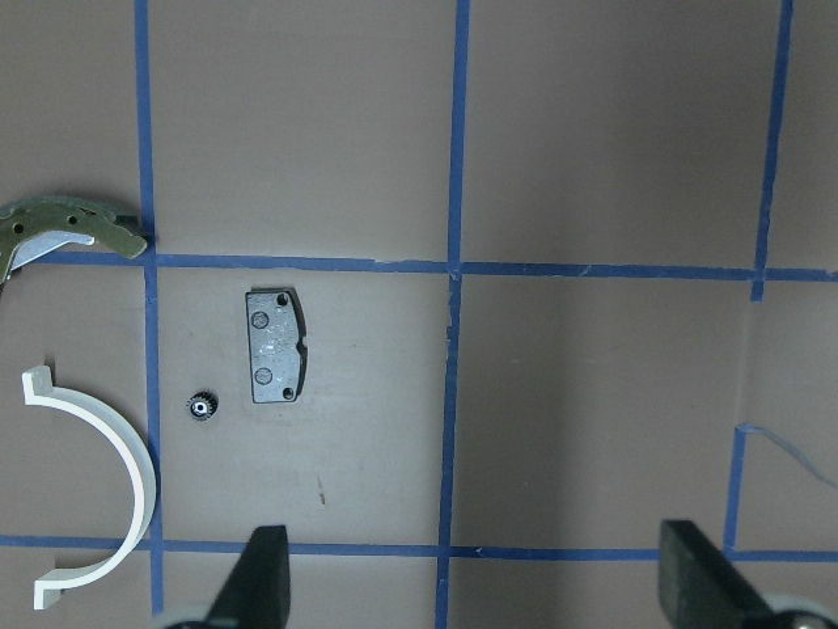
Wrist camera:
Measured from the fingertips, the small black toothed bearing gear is 0.37 m away.
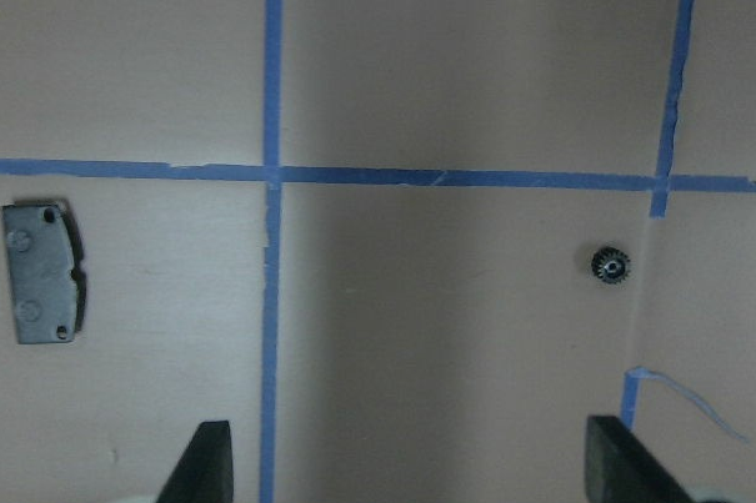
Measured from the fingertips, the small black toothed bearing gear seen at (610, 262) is 0.25 m away.
